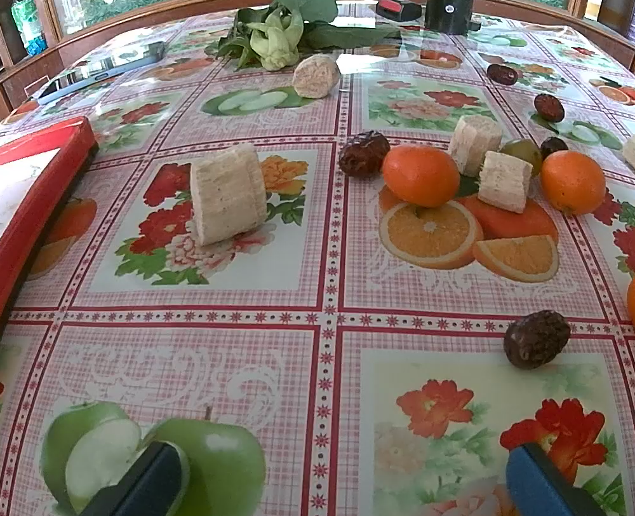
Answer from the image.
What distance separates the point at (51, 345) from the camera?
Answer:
It's roughly 14 cm from the lens.
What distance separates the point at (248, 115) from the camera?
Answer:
It's roughly 25 cm from the lens.
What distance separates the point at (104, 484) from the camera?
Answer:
It's roughly 10 cm from the lens.
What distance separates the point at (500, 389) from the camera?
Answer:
It's roughly 12 cm from the lens.
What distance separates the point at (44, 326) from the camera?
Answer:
It's roughly 15 cm from the lens.
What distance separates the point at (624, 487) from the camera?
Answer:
It's roughly 8 cm from the lens.
